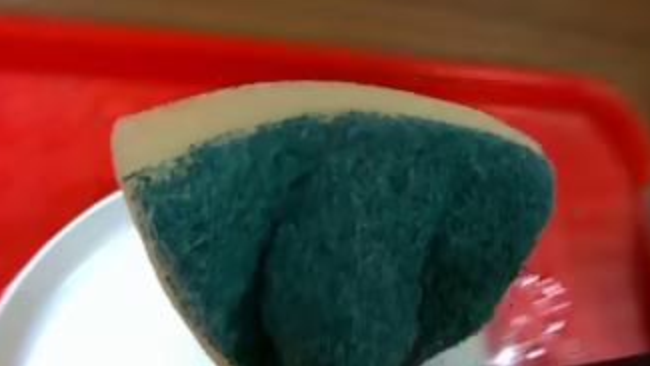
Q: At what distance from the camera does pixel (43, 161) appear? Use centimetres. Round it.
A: Approximately 23 cm.
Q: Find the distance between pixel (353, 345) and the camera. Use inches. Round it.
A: Around 3 in.
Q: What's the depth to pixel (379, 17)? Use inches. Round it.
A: About 12 in from the camera.
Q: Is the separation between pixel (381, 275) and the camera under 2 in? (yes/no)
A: no
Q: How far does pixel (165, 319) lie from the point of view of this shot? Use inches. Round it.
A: Estimated at 9 in.
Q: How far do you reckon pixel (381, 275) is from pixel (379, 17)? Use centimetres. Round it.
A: Around 24 cm.
